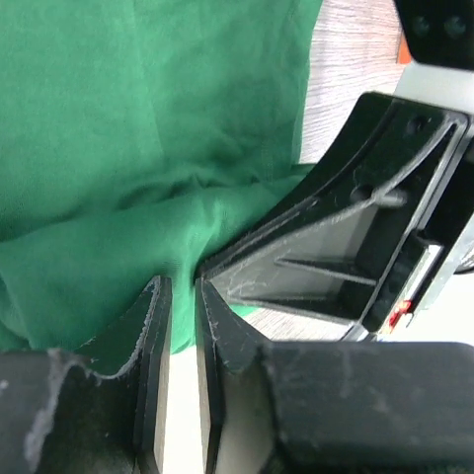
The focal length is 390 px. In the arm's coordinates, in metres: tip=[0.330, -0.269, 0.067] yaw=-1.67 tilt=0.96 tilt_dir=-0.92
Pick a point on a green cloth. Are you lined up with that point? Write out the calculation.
Green cloth: pixel (116, 132)
Going straight down, the gripper lands at: (165, 280)
Offset right in the picture ≈ 0.000 m
Offset up in the picture ≈ 0.056 m
Picture right, in the arm's axes = (cos(yaw), sin(yaw)) = (cos(-1.67), sin(-1.67)) = (-0.099, -0.995)
Picture up, in the arm's axes = (-sin(yaw), cos(yaw)) = (0.995, -0.099)
Move = offset right * picture right + offset up * picture up = 0.000 * (-0.099, -0.995) + 0.056 * (0.995, -0.099) = (0.056, -0.006) m
Target = tip + move = (0.330, -0.269) + (0.056, -0.006) = (0.386, -0.275) m
Length of the move = sqrt(0.056^2 + (-0.006)^2) = 0.056 m
Lined up (within 0.02 m)? 0.056 >= 0.02, so no
